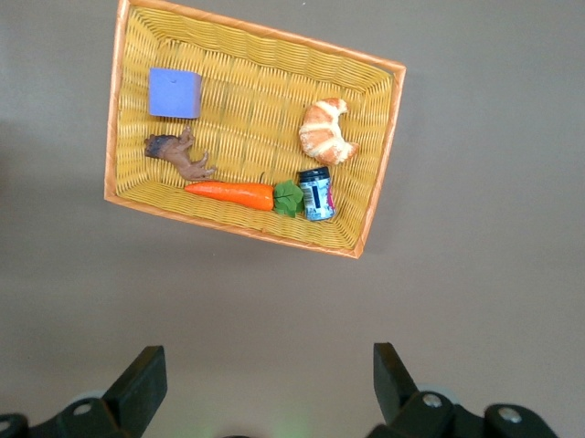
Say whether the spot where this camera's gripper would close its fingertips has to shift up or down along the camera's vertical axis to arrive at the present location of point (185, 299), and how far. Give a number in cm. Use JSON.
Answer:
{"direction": "down", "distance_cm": 7.7}

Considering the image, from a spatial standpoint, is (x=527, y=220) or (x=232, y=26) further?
(x=527, y=220)

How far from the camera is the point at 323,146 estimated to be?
20.34 inches

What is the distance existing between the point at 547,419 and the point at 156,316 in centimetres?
75.5

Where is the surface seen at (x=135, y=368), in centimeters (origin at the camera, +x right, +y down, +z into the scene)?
(-5.8, 5.4, 12.7)

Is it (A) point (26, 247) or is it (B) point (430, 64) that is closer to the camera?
(B) point (430, 64)

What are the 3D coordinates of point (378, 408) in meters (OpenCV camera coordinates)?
(0.158, 0.352, 0.657)

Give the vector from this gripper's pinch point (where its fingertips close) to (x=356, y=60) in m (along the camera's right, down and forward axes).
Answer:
(0.095, -0.277, 0.314)

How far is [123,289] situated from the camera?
1.969 ft

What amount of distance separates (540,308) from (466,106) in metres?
0.38

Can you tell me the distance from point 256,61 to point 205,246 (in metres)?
0.30

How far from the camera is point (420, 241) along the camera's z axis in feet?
1.95

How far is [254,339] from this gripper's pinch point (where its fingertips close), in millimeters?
487

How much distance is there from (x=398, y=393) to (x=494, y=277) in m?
0.59

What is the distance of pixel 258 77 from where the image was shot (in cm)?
53.3

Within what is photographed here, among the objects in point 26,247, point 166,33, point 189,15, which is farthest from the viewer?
point 26,247

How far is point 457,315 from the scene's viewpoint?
622 mm

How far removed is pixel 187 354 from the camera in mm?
626

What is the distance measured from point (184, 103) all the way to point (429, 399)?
0.48 metres

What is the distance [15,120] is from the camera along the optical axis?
1.781 feet

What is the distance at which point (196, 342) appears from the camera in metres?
0.62

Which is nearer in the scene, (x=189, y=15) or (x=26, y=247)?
(x=189, y=15)

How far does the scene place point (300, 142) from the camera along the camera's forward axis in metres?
0.56

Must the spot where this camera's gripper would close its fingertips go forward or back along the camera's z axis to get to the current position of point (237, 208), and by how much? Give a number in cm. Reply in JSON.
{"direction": "forward", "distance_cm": 39.6}

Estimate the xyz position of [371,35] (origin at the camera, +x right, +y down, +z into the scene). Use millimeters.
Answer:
(115, -278, 526)

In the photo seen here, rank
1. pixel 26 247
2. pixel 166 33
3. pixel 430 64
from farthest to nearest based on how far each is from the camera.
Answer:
pixel 26 247 > pixel 430 64 > pixel 166 33

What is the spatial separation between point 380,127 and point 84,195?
1.566 feet
